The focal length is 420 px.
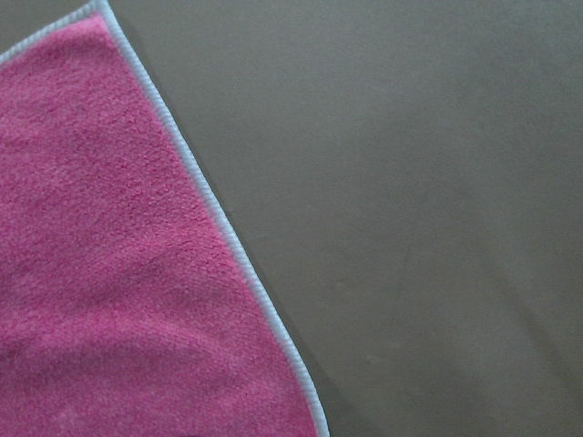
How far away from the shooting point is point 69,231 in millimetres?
205

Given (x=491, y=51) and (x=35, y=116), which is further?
(x=35, y=116)

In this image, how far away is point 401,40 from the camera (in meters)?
0.186

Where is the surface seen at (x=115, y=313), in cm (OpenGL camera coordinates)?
(-8.4, -4.6, -20.0)

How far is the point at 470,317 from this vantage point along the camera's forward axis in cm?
18.0

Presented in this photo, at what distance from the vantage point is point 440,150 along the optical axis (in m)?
0.183

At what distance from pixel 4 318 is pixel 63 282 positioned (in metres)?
0.035

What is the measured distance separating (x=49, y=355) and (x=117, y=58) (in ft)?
0.483

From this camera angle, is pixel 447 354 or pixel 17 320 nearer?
pixel 447 354

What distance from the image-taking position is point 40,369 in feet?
0.665

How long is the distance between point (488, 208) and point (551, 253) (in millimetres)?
32

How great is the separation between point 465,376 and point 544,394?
32 millimetres

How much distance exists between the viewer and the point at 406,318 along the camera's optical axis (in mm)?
184

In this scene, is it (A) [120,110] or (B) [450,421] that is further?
(A) [120,110]

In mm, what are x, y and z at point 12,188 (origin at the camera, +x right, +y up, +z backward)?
(-140, 15, -209)

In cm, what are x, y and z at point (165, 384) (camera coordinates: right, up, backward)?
(-5.9, -7.8, -19.7)

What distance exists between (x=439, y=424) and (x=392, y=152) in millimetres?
120

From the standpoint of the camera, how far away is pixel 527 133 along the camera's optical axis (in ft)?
0.584

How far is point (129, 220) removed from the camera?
7.91 inches

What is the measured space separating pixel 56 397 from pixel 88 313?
0.043m

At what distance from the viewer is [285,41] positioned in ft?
0.635
